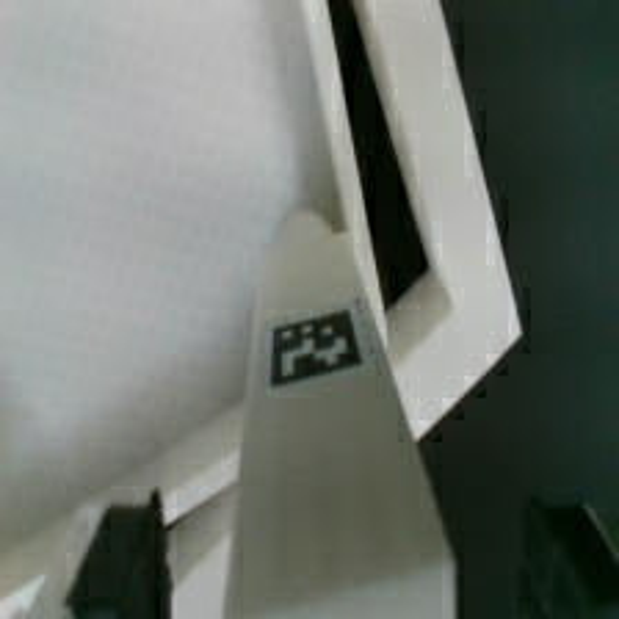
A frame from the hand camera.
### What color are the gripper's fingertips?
Black

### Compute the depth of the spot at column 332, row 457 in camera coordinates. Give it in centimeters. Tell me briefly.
Looks like 7.6cm.

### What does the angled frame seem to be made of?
It seems to be made of plastic.

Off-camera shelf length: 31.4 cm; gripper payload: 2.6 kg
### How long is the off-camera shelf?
The off-camera shelf is 31.4 cm long.

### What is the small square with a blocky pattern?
It is a printed fiducial marker, similar to a QR code.

